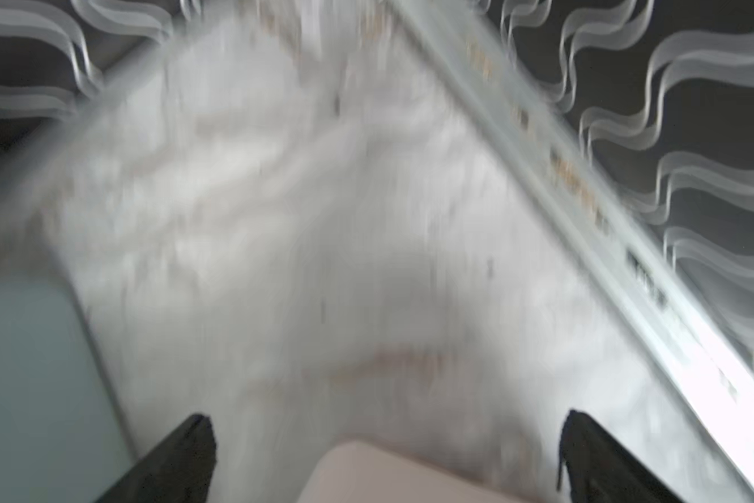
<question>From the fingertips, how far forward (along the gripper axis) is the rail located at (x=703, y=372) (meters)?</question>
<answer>About 0.084 m along the axis.</answer>
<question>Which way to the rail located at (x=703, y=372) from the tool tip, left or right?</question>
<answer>I'd say right.</answer>
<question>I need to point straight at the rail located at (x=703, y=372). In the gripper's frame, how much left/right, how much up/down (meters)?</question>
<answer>Shift 0.161 m to the right and 0.067 m down.</answer>
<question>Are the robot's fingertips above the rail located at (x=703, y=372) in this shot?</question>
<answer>No.</answer>
